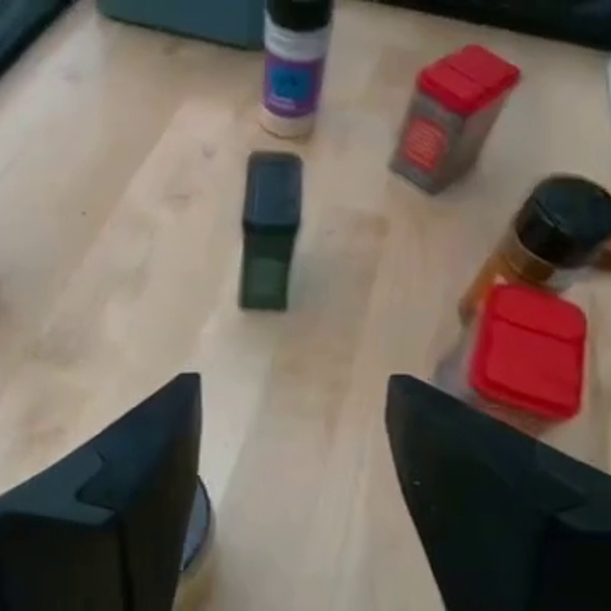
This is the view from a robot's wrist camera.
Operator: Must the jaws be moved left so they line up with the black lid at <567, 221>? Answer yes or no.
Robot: No
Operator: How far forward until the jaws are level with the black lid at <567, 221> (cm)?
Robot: About 16.2 cm
